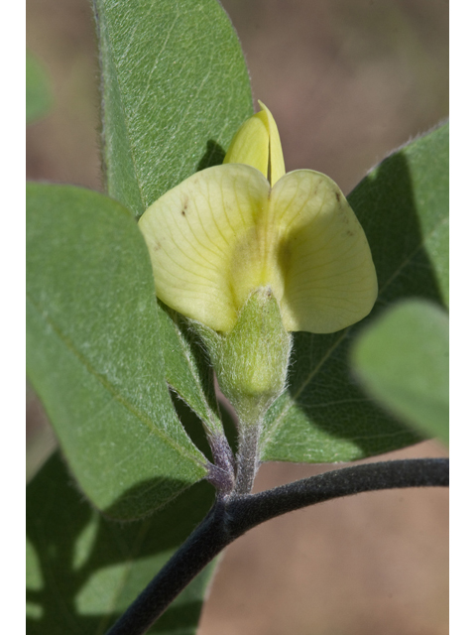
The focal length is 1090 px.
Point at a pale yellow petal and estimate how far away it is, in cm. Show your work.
Pixel: (208, 243)
Opposite edges: (192, 318), (222, 166)
Size in the image = √((222 − 192)² + (318 − 166)²) = 155 px
Physical size ≈ 1.2 cm
Depth = focal length × physical size / size in the image = 1090 × 1.2 / 155 = 8.4 cm
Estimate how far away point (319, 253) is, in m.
0.08
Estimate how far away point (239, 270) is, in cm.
8.5
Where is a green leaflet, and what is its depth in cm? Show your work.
Pixel: (101, 353)
Opposite edges: (59, 187), (143, 514)
Size in the image = √((143 − 59)² + (514 − 187)²) = 338 px
Physical size ≈ 2.3 cm
Depth = focal length × physical size / size in the image = 1090 × 2.3 / 338 = 7.4 cm
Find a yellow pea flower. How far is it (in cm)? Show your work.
Pixel: (260, 241)
Opposite edges: (149, 207), (375, 277)
Size in the image = √((375 − 149)² + (277 − 207)²) = 237 px
Physical size ≈ 1.8 cm
Depth = focal length × physical size / size in the image = 1090 × 1.8 / 237 = 8.3 cm
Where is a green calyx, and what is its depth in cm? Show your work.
Pixel: (252, 356)
Opposite edges: (245, 425), (259, 288)
Size in the image = √((259 − 245)² + (425 − 288)²) = 138 px
Physical size ≈ 1.1 cm
Depth = focal length × physical size / size in the image = 1090 × 1.1 / 138 = 8.7 cm
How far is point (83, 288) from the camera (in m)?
0.07
